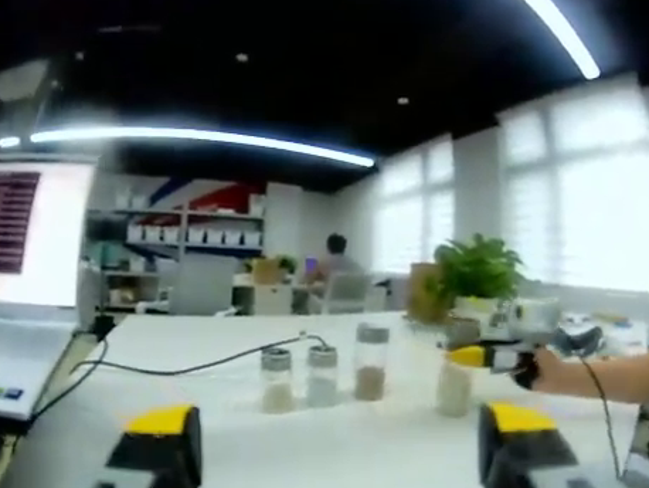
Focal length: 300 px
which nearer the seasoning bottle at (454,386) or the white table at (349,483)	The white table
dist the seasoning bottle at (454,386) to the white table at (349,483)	0.22 m
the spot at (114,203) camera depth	4.25 m
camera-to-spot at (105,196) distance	4.17 m
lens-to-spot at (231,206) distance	5.18 m
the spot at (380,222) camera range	4.46 m
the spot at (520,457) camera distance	0.05 m
